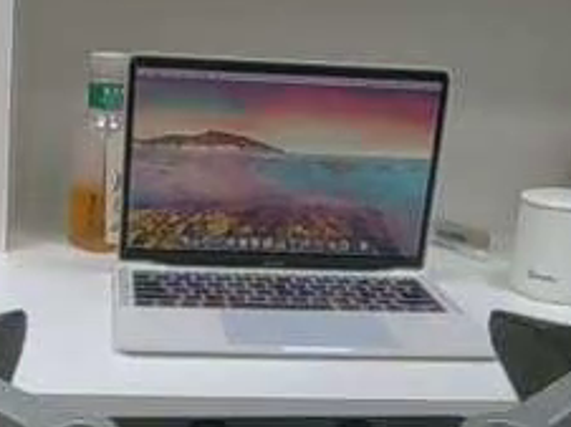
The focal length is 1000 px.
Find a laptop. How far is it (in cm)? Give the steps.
Pixel: (281, 178)
Opposite edges: (124, 204), (430, 212)
Apparent size = √((430 − 124)² + (212 − 204)²) = 306 px
Real size ≈ 28.3 cm
Depth = focal length × real size ÷ apparent size = 1000 × 28.3 ÷ 306 = 92.5 cm
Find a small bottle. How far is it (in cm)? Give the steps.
Pixel: (99, 145)
Opposite edges: (94, 251), (101, 54)
Apparent size = √((101 − 94)² + (251 − 54)²) = 197 px
Real size ≈ 19.4 cm
Depth = focal length × real size ÷ apparent size = 1000 × 19.4 ÷ 197 = 98.5 cm
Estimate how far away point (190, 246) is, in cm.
91.5
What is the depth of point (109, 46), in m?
1.176
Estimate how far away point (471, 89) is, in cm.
122.7
